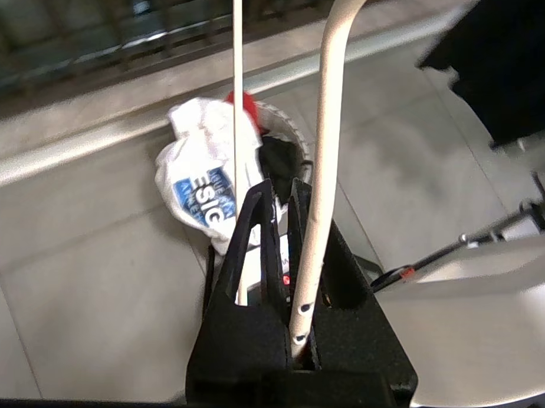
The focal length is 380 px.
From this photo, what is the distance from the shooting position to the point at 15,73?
0.899 metres

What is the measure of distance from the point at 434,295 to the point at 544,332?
0.281 feet

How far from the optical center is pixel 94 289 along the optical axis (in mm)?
1229

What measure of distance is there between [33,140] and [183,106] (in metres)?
0.430

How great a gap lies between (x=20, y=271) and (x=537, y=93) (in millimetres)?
1471

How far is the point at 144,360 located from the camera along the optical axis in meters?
1.232

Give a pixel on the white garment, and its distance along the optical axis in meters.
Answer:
(200, 168), 0.985 meters

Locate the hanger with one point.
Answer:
(324,168)

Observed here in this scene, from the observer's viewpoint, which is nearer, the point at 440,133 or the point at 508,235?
the point at 508,235

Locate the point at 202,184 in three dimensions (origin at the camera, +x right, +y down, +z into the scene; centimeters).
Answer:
(-18.4, -5.1, 98.8)

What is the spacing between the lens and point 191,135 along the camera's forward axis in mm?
1011

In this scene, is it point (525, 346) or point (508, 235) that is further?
point (508, 235)

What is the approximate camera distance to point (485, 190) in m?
1.628

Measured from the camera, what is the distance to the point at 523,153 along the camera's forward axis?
1.695m

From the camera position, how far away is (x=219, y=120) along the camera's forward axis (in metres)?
1.016

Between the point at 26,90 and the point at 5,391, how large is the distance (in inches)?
34.67

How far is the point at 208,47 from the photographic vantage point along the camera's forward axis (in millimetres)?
1139

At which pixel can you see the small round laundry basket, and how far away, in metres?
(296, 139), 1.114 metres

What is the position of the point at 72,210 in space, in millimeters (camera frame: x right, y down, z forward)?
(-674, 21, 1254)
